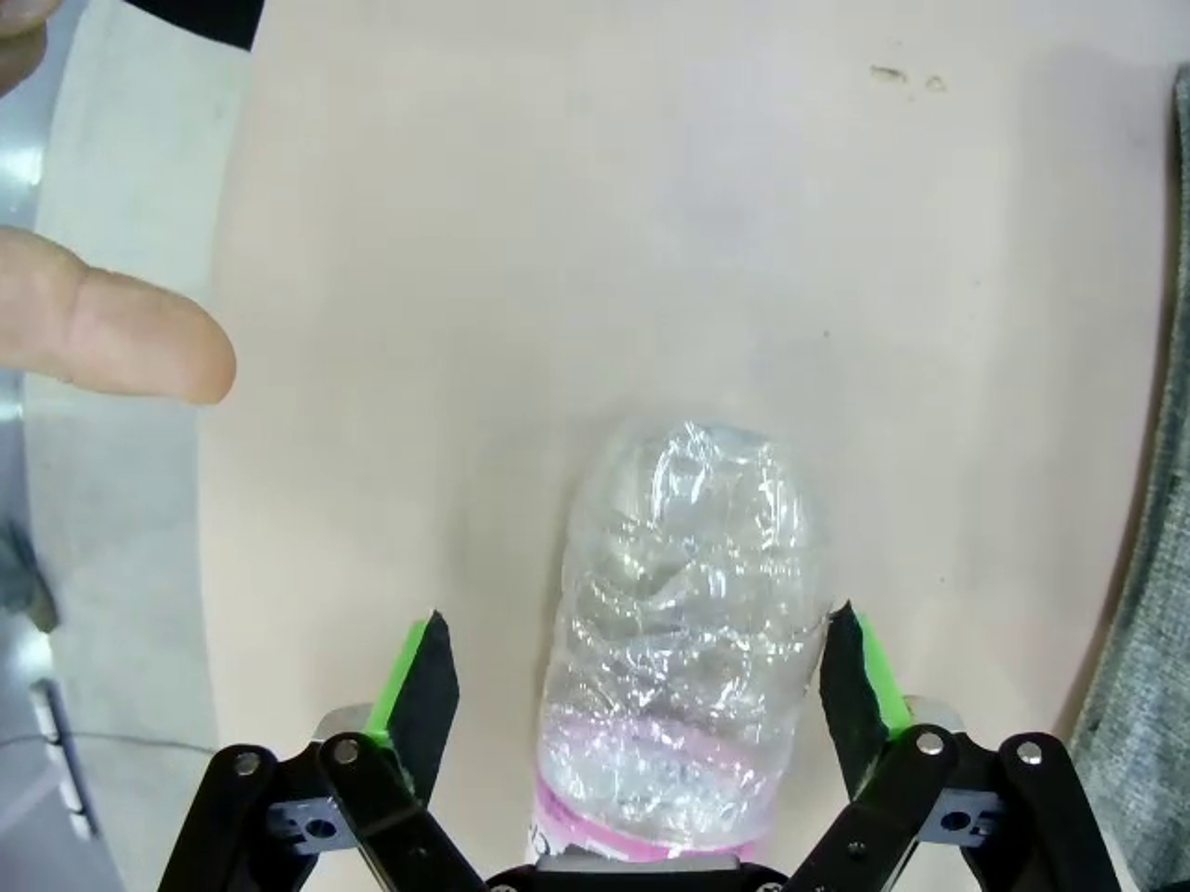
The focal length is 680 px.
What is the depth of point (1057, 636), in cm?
17.0
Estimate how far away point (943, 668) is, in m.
0.173
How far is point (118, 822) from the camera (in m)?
1.307
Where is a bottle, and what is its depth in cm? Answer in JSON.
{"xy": [692, 612], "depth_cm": 14.0}
